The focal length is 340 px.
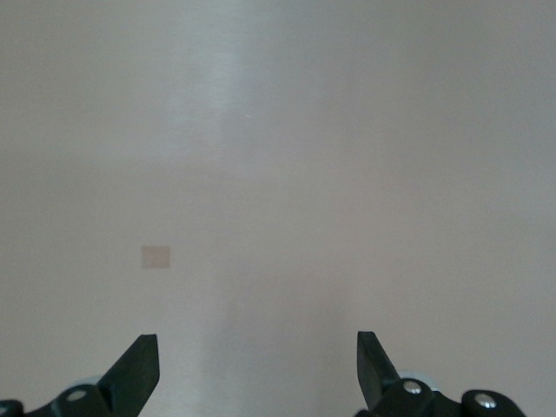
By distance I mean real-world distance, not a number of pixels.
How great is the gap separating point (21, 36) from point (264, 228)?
1.014 ft

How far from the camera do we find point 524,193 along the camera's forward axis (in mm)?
389

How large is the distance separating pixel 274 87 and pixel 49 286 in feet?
1.011

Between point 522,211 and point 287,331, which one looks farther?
point 522,211

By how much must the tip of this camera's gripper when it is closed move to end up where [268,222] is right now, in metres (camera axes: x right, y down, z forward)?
(-0.003, -0.051, 0.195)

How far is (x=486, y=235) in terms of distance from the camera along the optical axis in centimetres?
38.5

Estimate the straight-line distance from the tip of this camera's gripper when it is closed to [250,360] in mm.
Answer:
218

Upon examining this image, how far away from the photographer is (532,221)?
390mm

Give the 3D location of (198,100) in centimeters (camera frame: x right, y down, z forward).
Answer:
(-8.6, -11.7, 35.1)

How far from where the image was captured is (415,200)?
1.234 feet

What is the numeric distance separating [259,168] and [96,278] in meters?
0.202

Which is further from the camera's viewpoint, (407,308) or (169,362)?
(407,308)

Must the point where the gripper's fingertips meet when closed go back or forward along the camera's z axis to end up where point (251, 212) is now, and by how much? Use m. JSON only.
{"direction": "forward", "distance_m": 0.194}

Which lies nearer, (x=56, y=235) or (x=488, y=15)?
(x=56, y=235)

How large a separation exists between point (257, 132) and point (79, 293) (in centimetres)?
24.7

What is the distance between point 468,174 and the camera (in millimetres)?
382

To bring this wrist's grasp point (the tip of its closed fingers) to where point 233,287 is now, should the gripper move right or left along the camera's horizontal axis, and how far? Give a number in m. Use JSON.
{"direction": "left", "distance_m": 0.040}

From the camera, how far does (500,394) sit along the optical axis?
0.096m

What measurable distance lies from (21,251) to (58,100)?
6.17 inches

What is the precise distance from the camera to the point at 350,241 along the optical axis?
1.210 ft

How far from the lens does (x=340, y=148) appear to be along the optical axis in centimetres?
36.7

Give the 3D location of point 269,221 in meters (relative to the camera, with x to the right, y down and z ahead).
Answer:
(-0.012, 0.009, 0.360)

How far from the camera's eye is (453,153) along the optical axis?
1.245ft

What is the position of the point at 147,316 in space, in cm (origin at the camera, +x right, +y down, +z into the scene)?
(-13.8, 10.8, 34.7)

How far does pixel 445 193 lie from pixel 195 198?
277 millimetres
